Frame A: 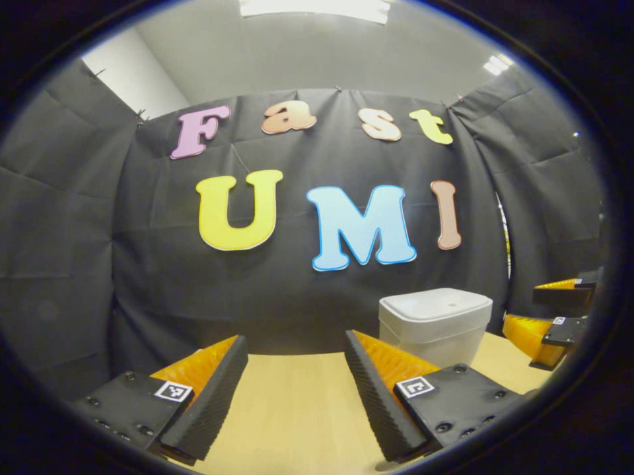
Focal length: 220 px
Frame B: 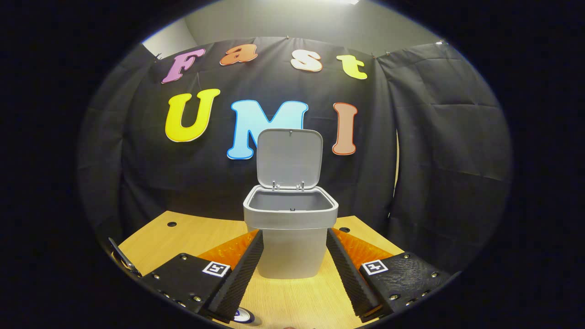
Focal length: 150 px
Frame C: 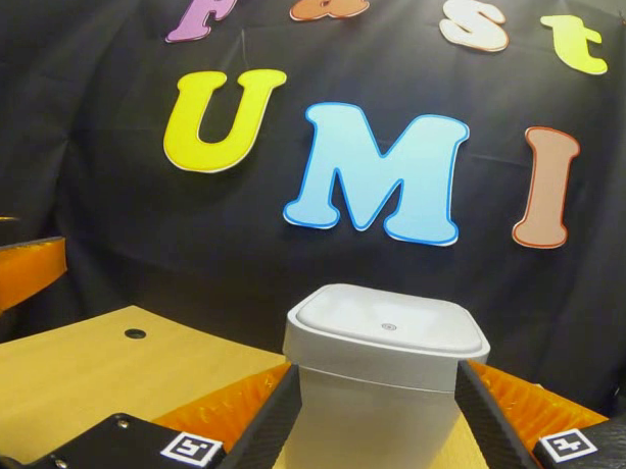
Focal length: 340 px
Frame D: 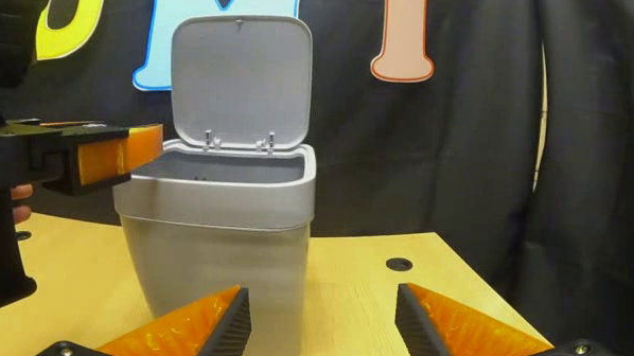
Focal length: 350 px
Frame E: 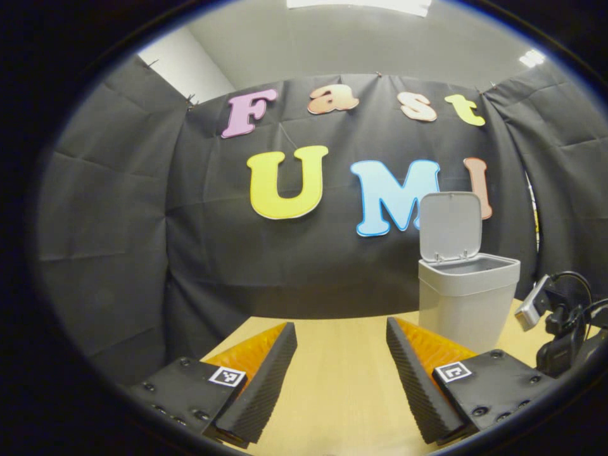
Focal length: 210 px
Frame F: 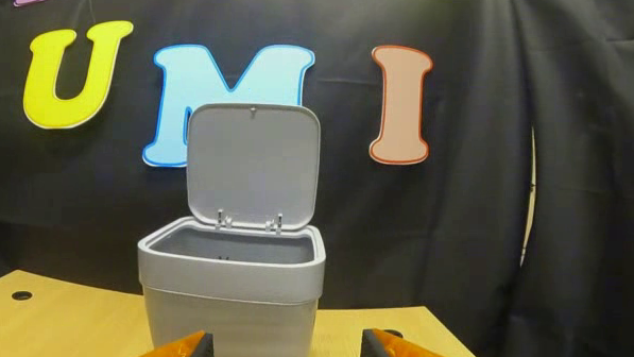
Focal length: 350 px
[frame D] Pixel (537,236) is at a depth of 72.2 cm.
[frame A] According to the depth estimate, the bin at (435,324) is 32.1 cm from the camera.
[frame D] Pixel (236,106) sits 44.1 cm from the camera.
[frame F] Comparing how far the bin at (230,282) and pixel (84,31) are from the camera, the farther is pixel (84,31).
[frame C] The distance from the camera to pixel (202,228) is 74.3 cm.
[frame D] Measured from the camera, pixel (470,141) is 75.7 cm away.
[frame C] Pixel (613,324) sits 51.4 cm from the camera.
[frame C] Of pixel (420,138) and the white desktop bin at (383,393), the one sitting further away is pixel (420,138).
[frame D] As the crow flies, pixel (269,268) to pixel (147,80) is 51.8 cm.
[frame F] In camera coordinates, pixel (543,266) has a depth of 67.7 cm.
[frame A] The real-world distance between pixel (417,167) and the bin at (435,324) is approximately 86.1 cm.
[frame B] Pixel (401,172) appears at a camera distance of 69.0 cm.
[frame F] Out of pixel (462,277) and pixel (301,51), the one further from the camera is pixel (462,277).
